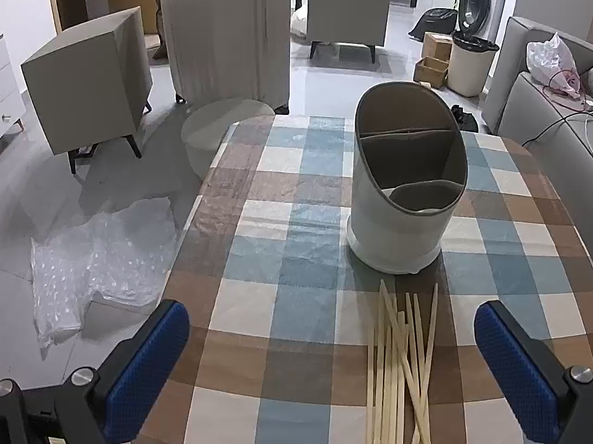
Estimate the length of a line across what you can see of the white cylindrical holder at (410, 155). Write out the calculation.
Real size ≈ 19.9 cm
Opposite edges: (401, 273), (416, 83)
Size in pixels = √((416 - 401)² + (273 - 83)²) = 191 px
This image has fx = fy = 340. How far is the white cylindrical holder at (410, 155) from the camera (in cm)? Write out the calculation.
Distance = focal length × real size / size in pixels = 340 × 19.9 / 191 = 35.4 cm
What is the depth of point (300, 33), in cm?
196.8
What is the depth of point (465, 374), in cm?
28.4
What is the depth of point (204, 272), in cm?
35.0
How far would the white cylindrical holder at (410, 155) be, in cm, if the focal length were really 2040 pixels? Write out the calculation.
Distance = focal length × real size / size in pixels = 2040 × 19.9 / 191 = 212.5 cm
